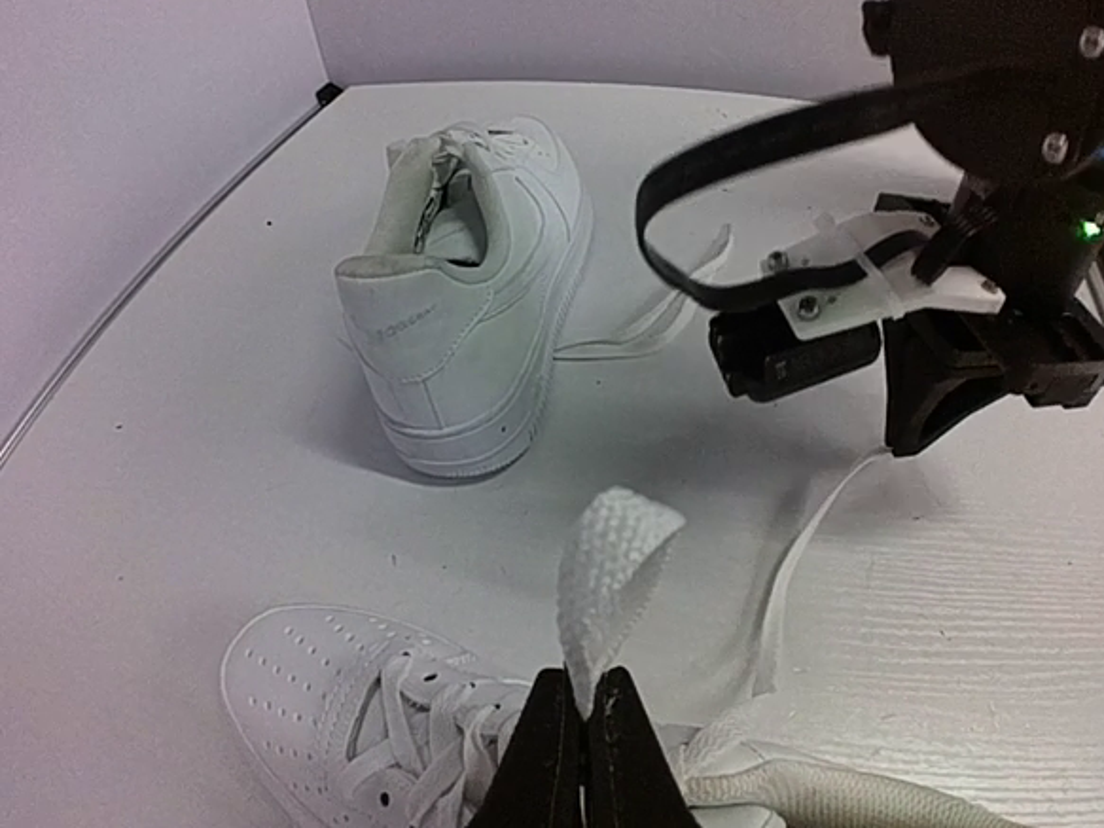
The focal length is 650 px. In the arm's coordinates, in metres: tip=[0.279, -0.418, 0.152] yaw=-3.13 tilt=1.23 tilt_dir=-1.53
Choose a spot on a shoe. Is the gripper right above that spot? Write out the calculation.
Shoe: at (457, 296)
Where the gripper would land: (625, 791)
Error right in the picture ≈ -0.053 m
Error up in the picture ≈ 0.151 m
Picture right, in the arm's axes = (cos(yaw), sin(yaw)) = (cos(-3.13), sin(-3.13)) = (-1.000, -0.012)
Picture up, in the arm's axes = (-sin(yaw), cos(yaw)) = (0.012, -1.000)
Move = error right * picture right + error up * picture up = -0.053 * (-1.000, -0.012) + 0.151 * (0.012, -1.000) = (0.055, -0.150) m
New position = tip + move = (0.279, -0.418) + (0.055, -0.150) = (0.334, -0.568) m
Length of the move = sqrt(0.055^2 + (-0.150)^2) = 0.160 m
Lined up (within 0.02 m)? 0.160 >= 0.02, so no
